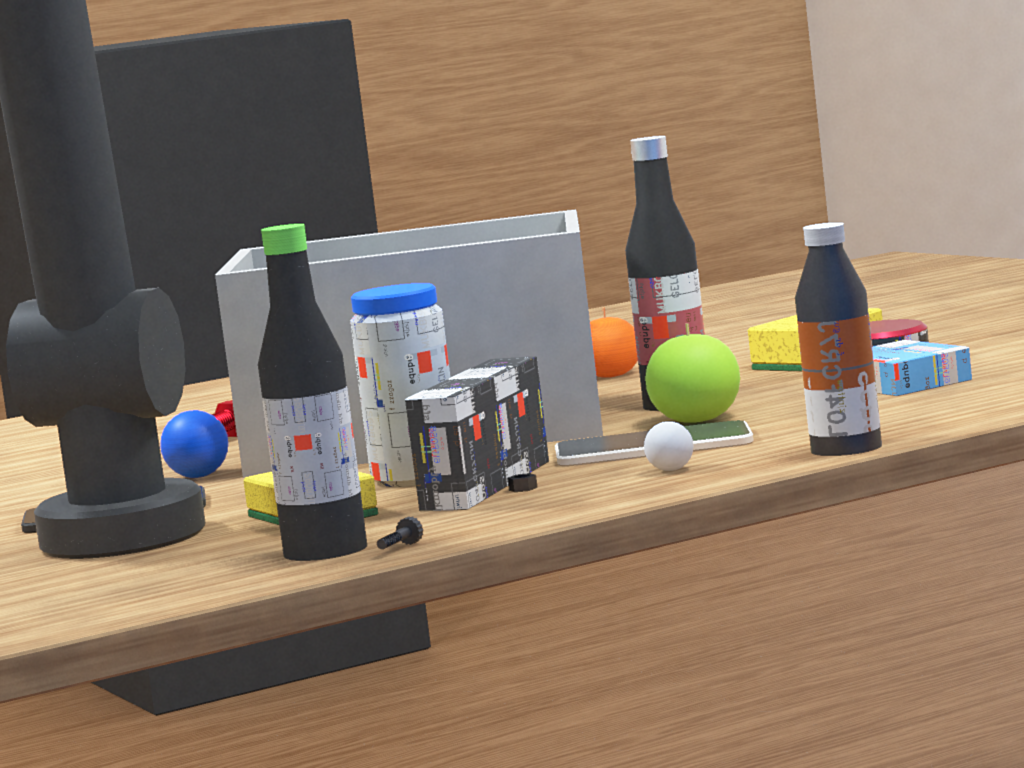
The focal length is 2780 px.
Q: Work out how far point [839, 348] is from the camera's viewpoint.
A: 2.07 m.
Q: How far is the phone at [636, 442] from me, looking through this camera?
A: 2.20 m.
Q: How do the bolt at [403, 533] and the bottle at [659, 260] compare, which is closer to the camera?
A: The bolt.
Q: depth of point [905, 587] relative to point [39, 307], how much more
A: 2.42 m.
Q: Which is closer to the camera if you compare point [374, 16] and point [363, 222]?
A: Point [363, 222].
